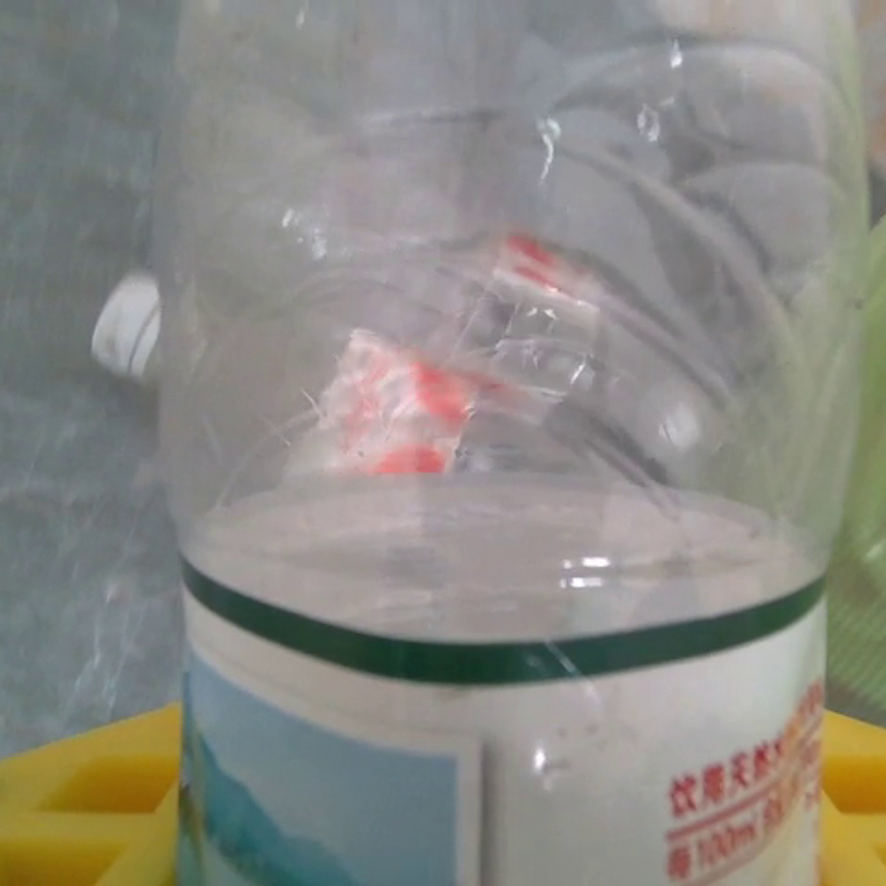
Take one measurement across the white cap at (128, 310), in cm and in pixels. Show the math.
True span ~ 3.3 cm
Endpoints: (122, 375), (132, 274)
Span in the image = sqrt((132 - 122)**2 + (375 - 274)**2) = 101 px
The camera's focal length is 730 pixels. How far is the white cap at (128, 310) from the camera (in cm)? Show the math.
Depth = focal length * true span / span in the image = 730 * 3.3 / 101 = 23.9 cm
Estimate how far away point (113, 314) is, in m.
0.227
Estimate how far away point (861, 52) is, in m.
0.442
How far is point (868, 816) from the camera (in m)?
0.060
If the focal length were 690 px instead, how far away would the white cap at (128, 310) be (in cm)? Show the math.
Depth = focal length * true span / span in the image = 690 * 3.3 / 101 = 22.5 cm
